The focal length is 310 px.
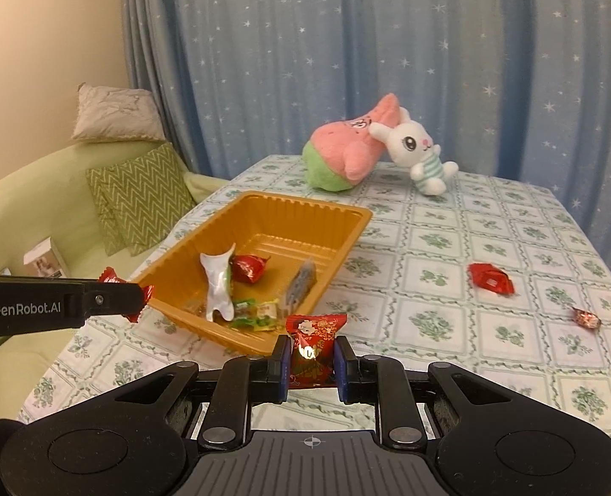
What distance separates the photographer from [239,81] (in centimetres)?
108.4

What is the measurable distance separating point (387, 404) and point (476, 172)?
816 millimetres

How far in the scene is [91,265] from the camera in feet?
3.491

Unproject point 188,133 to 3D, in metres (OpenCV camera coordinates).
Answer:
(-0.538, -0.533, 1.334)

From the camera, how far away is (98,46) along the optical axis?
1.109 m

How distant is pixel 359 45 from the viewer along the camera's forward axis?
829 mm

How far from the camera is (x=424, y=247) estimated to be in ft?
1.478

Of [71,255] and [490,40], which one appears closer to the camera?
[490,40]

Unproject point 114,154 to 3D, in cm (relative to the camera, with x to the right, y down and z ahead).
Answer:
(-80.5, -40.8, 112.9)

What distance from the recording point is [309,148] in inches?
24.15

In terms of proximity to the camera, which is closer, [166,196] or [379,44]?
[379,44]

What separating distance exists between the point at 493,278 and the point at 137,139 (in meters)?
1.382

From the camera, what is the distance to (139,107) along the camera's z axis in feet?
3.918

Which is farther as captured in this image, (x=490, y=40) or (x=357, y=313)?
(x=490, y=40)

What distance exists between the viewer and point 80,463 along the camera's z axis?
0.123 ft

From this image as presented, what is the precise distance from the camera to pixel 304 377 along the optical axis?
126 mm

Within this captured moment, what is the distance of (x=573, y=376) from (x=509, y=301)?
0.136 m

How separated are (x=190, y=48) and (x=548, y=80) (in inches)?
51.52

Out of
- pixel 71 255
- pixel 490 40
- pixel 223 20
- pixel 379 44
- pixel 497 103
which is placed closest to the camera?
pixel 490 40

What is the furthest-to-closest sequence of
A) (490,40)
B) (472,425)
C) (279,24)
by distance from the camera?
(279,24), (490,40), (472,425)

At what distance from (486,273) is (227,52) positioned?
1.184 metres

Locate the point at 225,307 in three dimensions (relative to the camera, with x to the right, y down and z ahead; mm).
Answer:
(-91, 68, 352)

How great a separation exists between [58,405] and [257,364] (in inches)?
13.54
